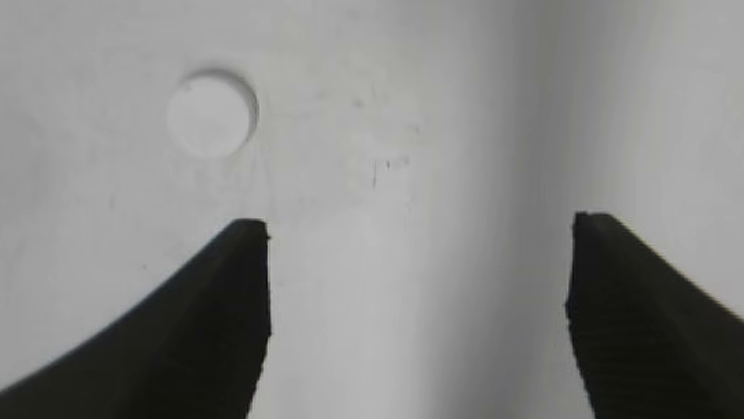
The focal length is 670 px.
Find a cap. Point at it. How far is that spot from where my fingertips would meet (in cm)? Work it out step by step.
Where the fingertips would meet: at (420, 266), depth ≈ 12.1 cm
Cap: at (214, 111), depth ≈ 31.6 cm
Ahead = object depth - fingertip depth = 31.6 - 12.1 = 19.5 cm
Right of the fingertips ≈ -9.8 cm
Down from the fingertips ≈ -3.2 cm
Distance = sqrt(ahead^2 + right^2 + down^2) = sqrt(19.5^2 + (-9.8)^2 + (-3.2)^2) = 22.1 cm
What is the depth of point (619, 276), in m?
0.10
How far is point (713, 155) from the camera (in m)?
0.31
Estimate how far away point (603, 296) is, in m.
0.10
